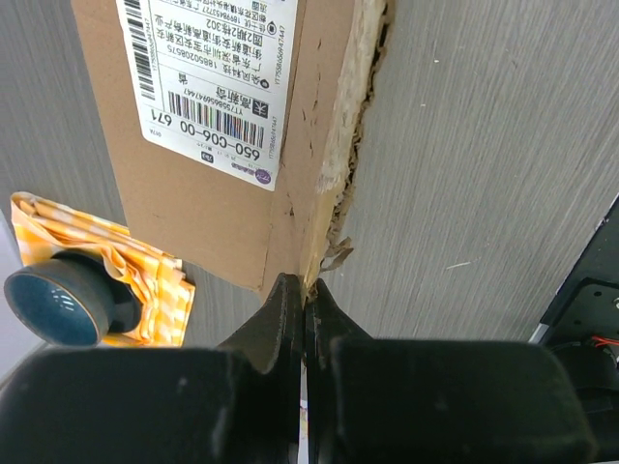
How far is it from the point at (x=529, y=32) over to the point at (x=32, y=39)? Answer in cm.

about 45.0 centimetres

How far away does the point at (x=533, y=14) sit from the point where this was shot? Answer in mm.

about 266 millimetres

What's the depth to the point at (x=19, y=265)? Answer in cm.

about 60.8 centimetres

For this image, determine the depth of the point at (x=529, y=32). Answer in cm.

about 27.2 centimetres

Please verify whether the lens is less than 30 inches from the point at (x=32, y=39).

yes

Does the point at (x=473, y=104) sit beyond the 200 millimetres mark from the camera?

yes

